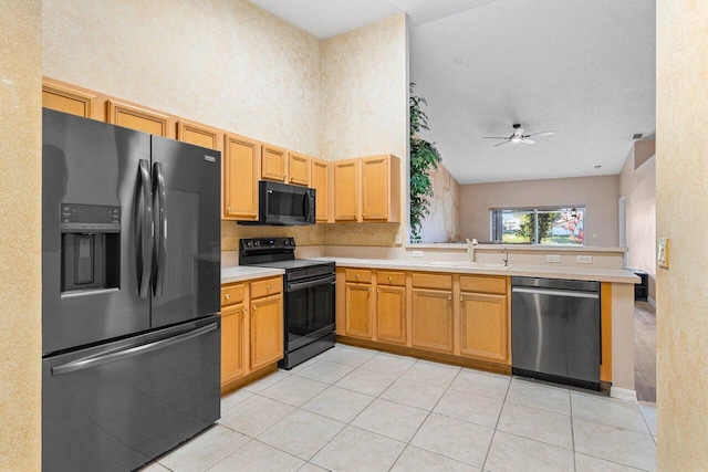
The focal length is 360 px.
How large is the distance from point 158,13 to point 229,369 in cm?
286

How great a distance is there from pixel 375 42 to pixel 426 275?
112 inches

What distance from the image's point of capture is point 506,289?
122 inches

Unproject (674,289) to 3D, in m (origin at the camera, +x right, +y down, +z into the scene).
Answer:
(1.10, 0.18, 1.24)

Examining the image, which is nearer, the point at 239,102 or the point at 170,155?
the point at 170,155

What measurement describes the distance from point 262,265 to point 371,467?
2.03 meters

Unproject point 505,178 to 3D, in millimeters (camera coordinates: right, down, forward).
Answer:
(4460, -1699, 10688)

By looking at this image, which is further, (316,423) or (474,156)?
(474,156)

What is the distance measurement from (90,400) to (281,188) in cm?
231

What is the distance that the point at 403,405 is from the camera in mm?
2586

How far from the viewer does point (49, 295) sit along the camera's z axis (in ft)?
4.93

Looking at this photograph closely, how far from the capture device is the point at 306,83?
4496 millimetres

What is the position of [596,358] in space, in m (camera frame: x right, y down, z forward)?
(1.84, 0.93, 2.75)

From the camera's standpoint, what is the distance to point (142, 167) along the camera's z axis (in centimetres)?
184

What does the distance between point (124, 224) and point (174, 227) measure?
28 centimetres

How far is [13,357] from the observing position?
1.08m

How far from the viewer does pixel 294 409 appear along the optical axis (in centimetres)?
252

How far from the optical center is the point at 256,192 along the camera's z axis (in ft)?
10.9

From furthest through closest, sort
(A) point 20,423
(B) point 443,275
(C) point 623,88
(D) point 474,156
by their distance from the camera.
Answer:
1. (D) point 474,156
2. (C) point 623,88
3. (B) point 443,275
4. (A) point 20,423

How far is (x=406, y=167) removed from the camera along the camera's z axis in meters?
4.13

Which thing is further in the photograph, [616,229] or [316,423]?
[616,229]

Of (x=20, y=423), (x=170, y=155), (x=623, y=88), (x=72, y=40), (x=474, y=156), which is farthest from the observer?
(x=474, y=156)

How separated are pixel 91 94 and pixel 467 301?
3.19 m
